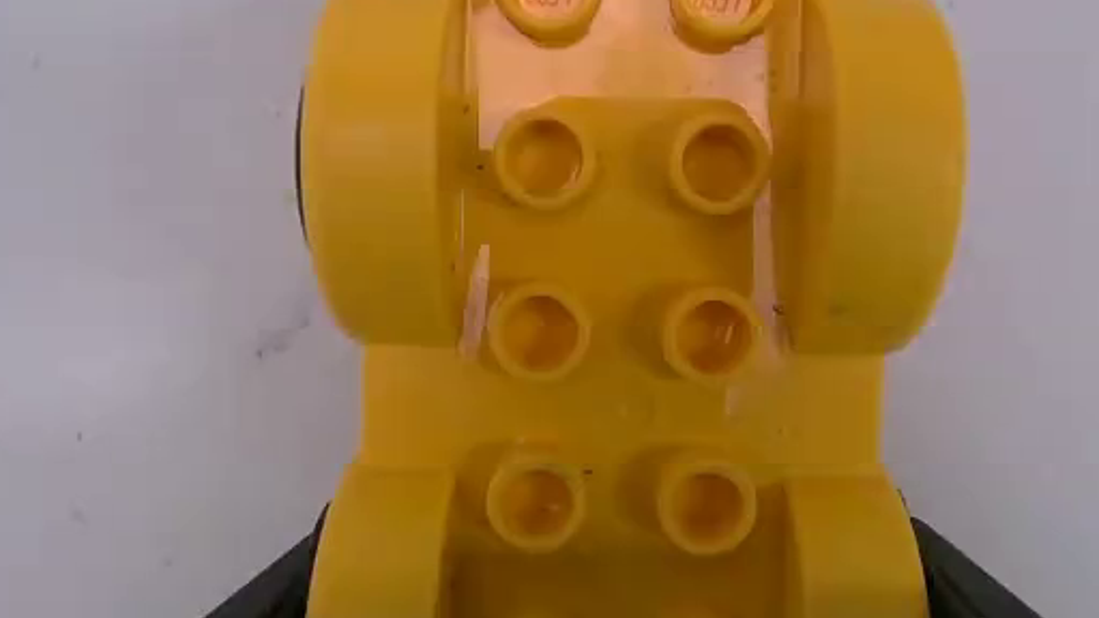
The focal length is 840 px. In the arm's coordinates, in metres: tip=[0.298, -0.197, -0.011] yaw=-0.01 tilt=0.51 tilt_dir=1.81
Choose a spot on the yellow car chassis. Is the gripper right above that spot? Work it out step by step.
Yellow car chassis: pixel (625, 430)
Spot straight below the gripper: (615, 569)
Gap right in the picture: about 0.004 m
Gap up in the picture: about 0.019 m
Picture right, in the arm's axes = (cos(yaw), sin(yaw)) = (cos(-0.01), sin(-0.01)) = (1.000, -0.010)
Picture up, in the arm's axes = (-sin(yaw), cos(yaw)) = (0.010, 1.000)
Move = gap right * picture right + gap up * picture up = 0.004 * (1.000, -0.010) + 0.019 * (0.010, 1.000) = (0.004, 0.019) m
New position = tip + move = (0.298, -0.197) + (0.004, 0.019) = (0.302, -0.178) m
Length of the move = sqrt(0.004^2 + 0.019^2) = 0.019 m
Lined up (within 0.02 m)? 0.019 < 0.02, so yes
